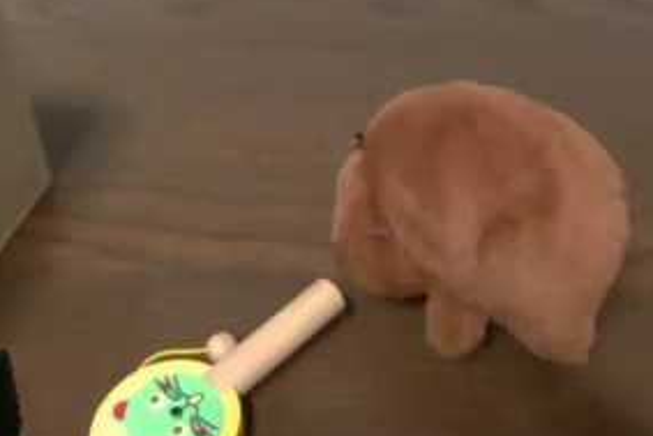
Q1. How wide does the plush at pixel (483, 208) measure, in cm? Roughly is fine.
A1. 10 cm, roughly.

